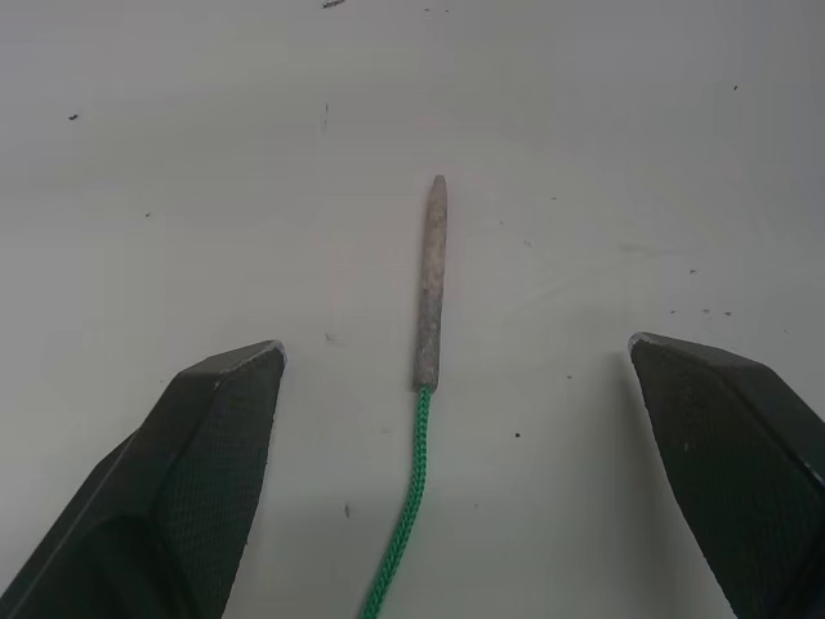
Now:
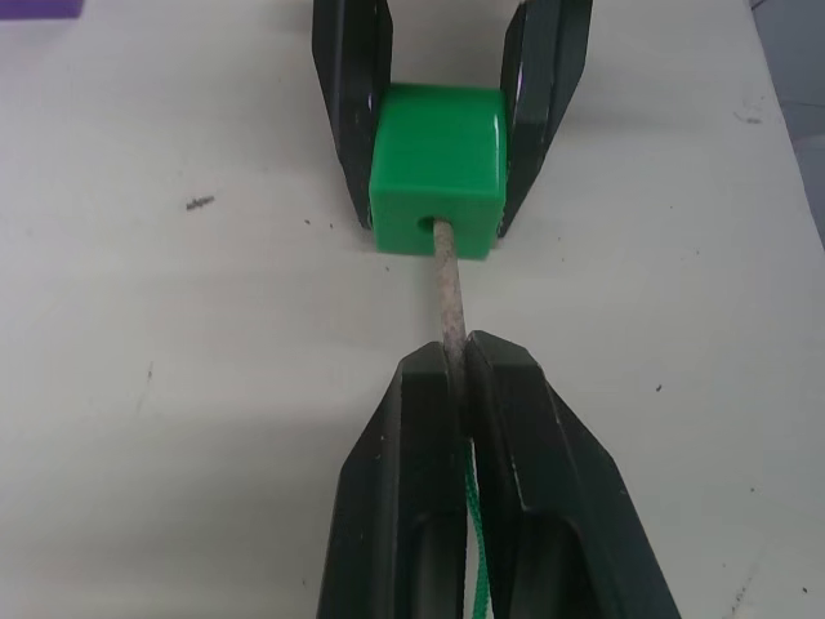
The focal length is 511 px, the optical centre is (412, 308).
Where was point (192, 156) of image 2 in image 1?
out of view
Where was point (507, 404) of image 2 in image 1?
on the gripper
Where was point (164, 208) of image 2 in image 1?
out of view
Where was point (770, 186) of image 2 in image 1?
out of view
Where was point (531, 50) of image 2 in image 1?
out of view
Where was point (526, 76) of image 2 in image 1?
out of view
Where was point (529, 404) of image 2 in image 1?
on the gripper
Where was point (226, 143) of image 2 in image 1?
out of view
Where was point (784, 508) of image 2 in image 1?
out of view
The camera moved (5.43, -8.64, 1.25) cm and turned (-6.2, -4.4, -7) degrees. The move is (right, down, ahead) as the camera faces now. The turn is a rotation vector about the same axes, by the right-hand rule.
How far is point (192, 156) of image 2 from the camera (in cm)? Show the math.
Same point in image 1: out of view, so can't triangulate
Estimated depth ≈ 13.5 cm
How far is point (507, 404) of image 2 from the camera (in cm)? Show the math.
Same point in image 1: it moves with the camera, so can't triangulate
Estimated depth ≈ 7.0 cm
